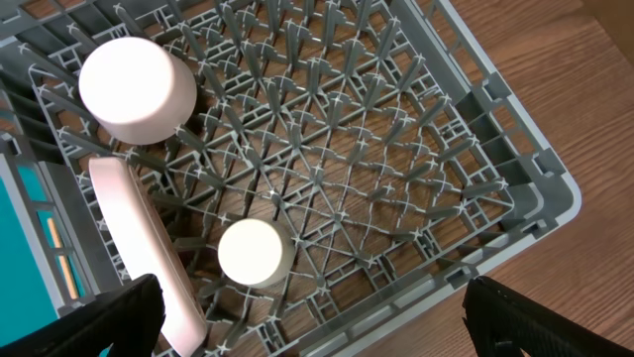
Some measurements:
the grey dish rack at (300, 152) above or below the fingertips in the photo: above
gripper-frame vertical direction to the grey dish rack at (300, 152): down
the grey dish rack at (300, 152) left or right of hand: left
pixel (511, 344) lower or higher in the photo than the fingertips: lower
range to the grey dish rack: 16.1 inches
